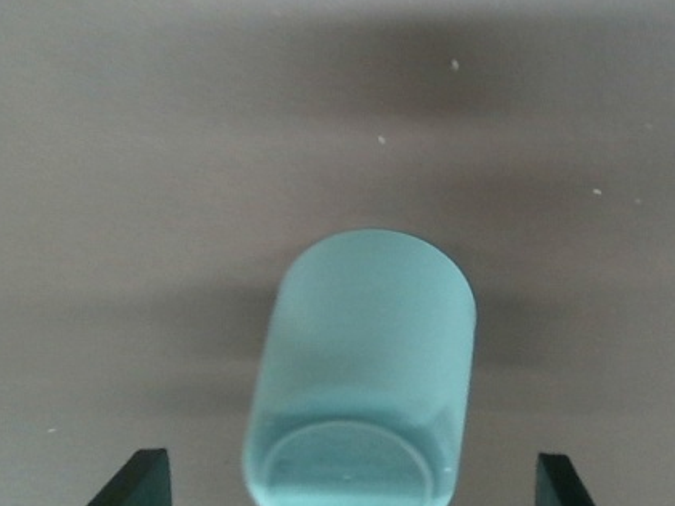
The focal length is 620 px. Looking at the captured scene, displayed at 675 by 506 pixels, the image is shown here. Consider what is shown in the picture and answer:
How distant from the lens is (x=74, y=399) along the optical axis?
0.887ft

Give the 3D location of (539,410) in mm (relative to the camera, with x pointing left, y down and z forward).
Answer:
(-81, 64, 243)

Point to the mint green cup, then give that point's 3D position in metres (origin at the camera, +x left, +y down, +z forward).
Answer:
(359, 393), at (-0.006, 0.034, 0.151)

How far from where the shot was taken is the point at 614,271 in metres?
0.213

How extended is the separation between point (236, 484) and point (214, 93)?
172 millimetres

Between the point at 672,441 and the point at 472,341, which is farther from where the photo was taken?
the point at 672,441

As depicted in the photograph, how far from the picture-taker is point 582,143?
19.5 centimetres

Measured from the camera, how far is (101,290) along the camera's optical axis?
0.244m

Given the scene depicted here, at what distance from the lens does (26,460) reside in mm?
290

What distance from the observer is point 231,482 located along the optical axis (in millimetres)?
281

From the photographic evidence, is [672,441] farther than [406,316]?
Yes

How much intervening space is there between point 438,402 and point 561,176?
0.294ft

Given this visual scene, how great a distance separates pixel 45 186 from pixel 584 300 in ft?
0.646

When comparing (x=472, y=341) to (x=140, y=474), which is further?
(x=472, y=341)

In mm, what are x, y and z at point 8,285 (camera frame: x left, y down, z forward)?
(125, 12, 249)

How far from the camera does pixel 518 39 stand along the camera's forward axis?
184 mm

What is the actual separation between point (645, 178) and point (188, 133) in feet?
0.504

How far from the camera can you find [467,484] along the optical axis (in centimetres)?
26.5
